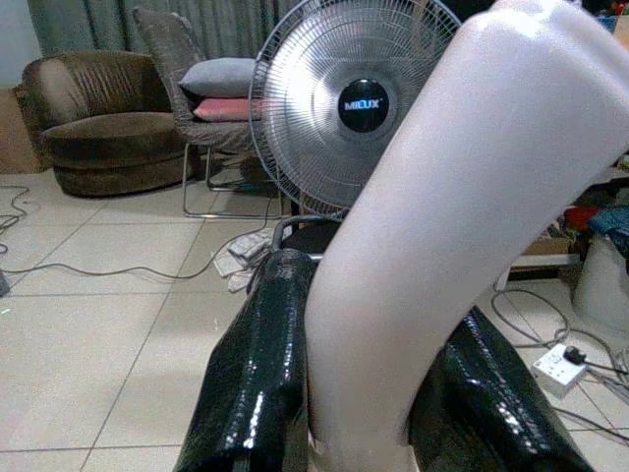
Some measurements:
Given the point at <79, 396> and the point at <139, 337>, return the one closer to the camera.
The point at <79, 396>.
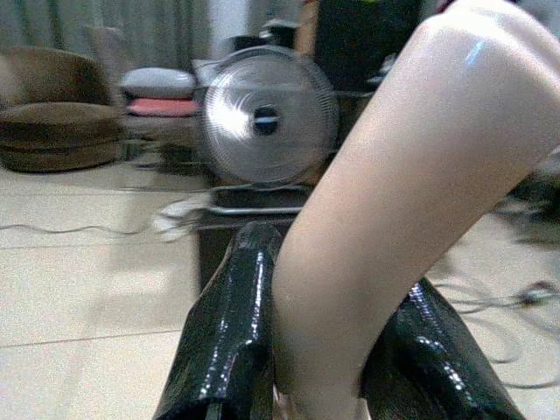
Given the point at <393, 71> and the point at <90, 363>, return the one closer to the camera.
The point at <393, 71>.
